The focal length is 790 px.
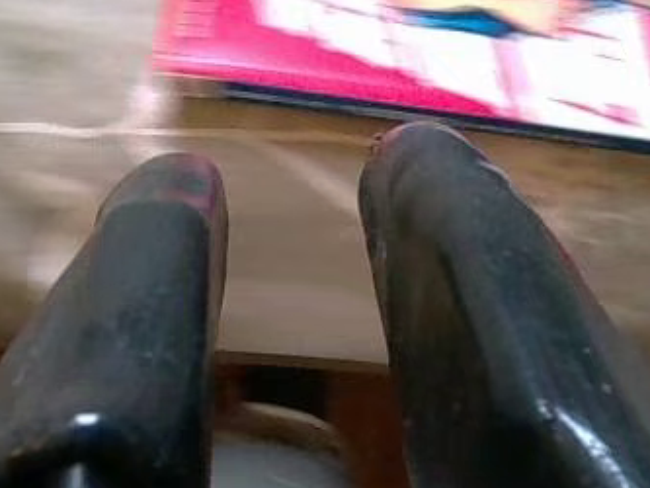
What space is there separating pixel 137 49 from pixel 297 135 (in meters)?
0.047

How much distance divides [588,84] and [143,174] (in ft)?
0.453

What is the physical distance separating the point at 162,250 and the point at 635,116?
159 millimetres

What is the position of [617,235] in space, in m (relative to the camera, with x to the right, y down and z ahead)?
(0.074, -0.002, 0.201)

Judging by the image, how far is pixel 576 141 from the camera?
198mm

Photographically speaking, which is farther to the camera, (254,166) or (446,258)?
(254,166)

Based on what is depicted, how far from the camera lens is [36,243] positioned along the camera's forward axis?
8.45 inches

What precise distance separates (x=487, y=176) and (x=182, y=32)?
5.25 inches

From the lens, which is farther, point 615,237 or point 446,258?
point 615,237

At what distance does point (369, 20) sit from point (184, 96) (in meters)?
0.051

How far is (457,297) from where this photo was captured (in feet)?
0.223

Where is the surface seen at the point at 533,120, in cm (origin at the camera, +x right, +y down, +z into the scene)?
(5.1, -3.1, 19.7)

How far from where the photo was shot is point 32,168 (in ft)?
0.677

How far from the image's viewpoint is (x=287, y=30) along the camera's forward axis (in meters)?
0.195

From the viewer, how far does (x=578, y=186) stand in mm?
200

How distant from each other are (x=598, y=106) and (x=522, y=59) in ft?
0.073

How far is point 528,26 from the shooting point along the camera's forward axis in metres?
0.197

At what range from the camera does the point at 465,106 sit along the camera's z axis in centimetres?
19.6

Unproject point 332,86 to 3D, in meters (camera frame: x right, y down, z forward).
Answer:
(0.002, -0.039, 0.195)

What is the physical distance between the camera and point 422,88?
195mm
